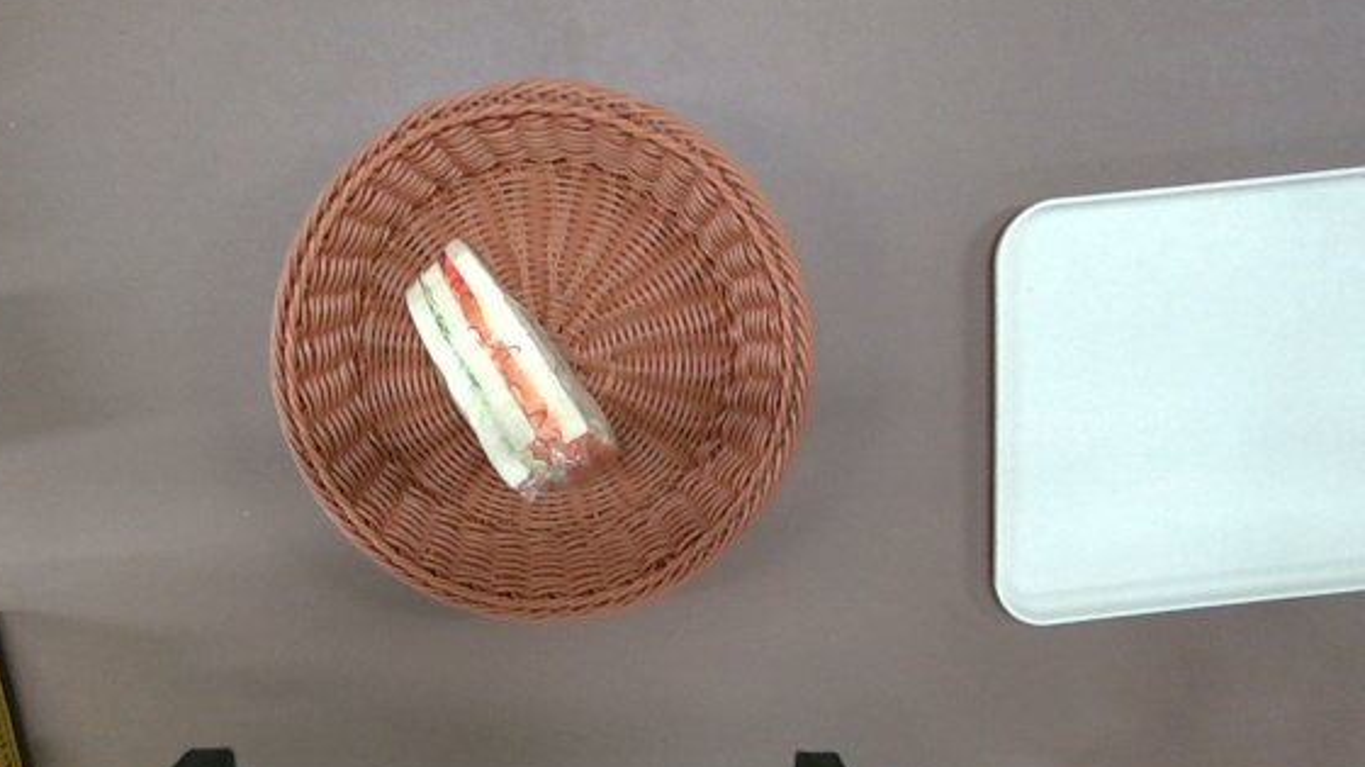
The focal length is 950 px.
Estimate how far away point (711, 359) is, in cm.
55.3
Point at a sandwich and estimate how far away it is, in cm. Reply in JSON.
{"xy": [509, 368], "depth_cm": 47.0}
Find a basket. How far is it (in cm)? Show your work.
Pixel: (371, 281)
Edge pixels: (327, 190), (758, 513)
Size in pixels = √((758 − 327)² + (513 − 190)²) = 539 px
Real size ≈ 28.9 cm
Distance = focal length × real size / size in pixels = 950 × 28.9 / 539 = 50.9 cm
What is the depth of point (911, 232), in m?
0.552
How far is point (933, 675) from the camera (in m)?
0.622
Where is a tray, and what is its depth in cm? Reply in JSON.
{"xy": [1171, 390], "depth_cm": 57.7}
